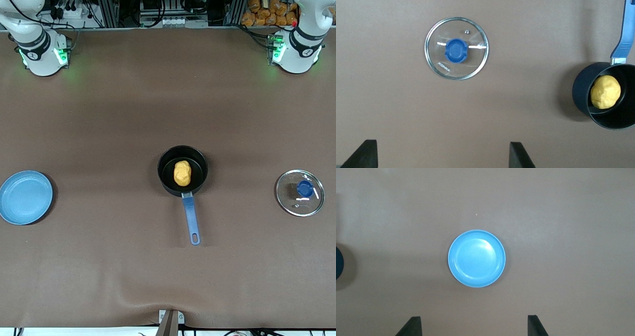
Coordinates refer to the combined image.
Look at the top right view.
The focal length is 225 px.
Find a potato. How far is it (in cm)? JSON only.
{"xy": [606, 92], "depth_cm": 57.2}
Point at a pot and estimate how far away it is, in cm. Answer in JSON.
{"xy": [580, 93], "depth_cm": 59.5}
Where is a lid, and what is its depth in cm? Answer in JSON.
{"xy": [456, 48], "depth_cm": 56.4}
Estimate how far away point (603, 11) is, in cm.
60.3
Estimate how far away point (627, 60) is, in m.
0.62
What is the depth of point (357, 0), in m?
0.60
